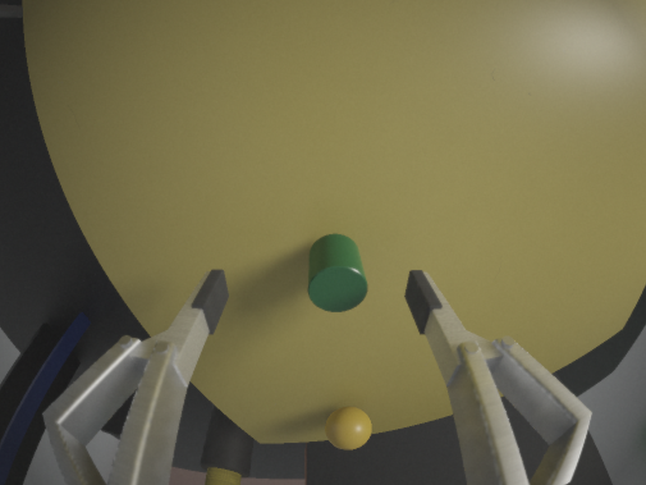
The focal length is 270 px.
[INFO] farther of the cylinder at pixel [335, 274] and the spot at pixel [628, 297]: the spot at pixel [628, 297]
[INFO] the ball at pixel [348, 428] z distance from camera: 0.193 m
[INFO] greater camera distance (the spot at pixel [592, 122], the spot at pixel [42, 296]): the spot at pixel [42, 296]
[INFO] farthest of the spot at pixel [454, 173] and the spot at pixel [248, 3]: the spot at pixel [454, 173]
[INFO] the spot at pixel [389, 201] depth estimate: 0.129 m
